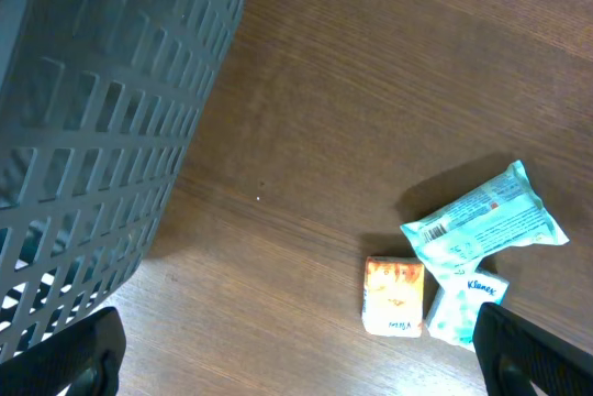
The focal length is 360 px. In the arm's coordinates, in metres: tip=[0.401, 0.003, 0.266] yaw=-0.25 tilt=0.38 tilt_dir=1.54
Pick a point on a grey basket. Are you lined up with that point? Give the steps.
Grey basket: pixel (82, 76)
Going straight down, the gripper lands at: (324, 209)
Error right in the image ≈ -0.109 m
Error up in the image ≈ 0.084 m
Image right, in the arm's axes = (cos(yaw), sin(yaw)) = (cos(-0.25), sin(-0.25)) = (0.969, -0.247)
Image up, in the arm's axes = (-sin(yaw), cos(yaw)) = (0.247, 0.969)
Move = error right * image right + error up * image up = -0.109 * (0.969, -0.247) + 0.084 * (0.247, 0.969) = (-0.085, 0.108) m
Target = tip + move = (0.401, 0.003) + (-0.085, 0.108) = (0.316, 0.111) m
Length of the move = sqrt((-0.085)^2 + 0.108^2) = 0.137 m
Lined up (within 0.02 m)? 0.137 >= 0.02, so no
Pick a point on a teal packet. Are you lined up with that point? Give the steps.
Teal packet: pixel (496, 219)
Going straight down, the gripper lands at: (324, 209)
Error right in the image ≈ 0.156 m
Error up in the image ≈ 0.000 m
Image right, in the arm's axes = (cos(yaw), sin(yaw)) = (cos(-0.25), sin(-0.25)) = (0.969, -0.247)
Image up, in the arm's axes = (-sin(yaw), cos(yaw)) = (0.247, 0.969)
Move = error right * image right + error up * image up = 0.156 * (0.969, -0.247) + 0.000 * (0.247, 0.969) = (0.151, -0.039) m
Target = tip + move = (0.401, 0.003) + (0.151, -0.039) = (0.552, -0.036) m
Length of the move = sqrt(0.151^2 + (-0.039)^2) = 0.156 m
Lined up (within 0.02 m)? 0.156 >= 0.02, so no
